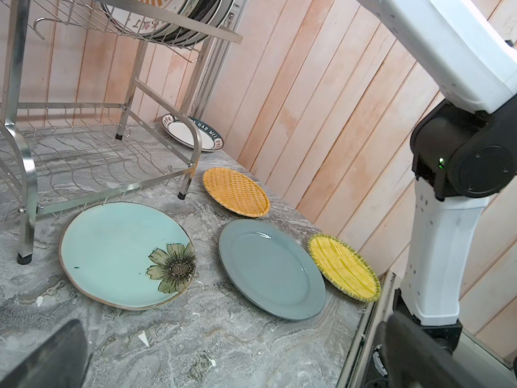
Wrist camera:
Query: the pale green plate seen at <113, 237> how wide
A) 19.3 centimetres B) 11.1 centimetres
Result: A
Query: Guess how far the grey-blue plate seen at <271, 269> is from the lens.
A) 57.3 centimetres B) 26.8 centimetres
Result: A
Query: Range to the yellow woven plate seen at <232, 189>?
A) 154.1 centimetres B) 74.8 centimetres
Result: B
